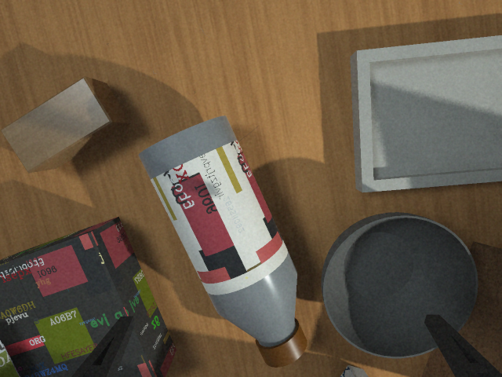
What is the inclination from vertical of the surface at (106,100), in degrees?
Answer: Roughly 0 deg.
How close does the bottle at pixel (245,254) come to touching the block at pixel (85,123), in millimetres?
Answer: Roughly 25 mm.
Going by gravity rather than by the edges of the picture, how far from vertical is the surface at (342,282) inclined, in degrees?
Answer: Roughly 52 deg.
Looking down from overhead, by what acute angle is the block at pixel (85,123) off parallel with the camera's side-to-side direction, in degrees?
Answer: Roughly 29 deg.
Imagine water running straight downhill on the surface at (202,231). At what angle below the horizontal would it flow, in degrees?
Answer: Roughly 14 deg.
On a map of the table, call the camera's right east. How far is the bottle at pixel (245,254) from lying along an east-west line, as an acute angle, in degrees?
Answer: Roughly 66 deg.
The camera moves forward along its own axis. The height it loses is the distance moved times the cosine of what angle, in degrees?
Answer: Roughly 10 deg.
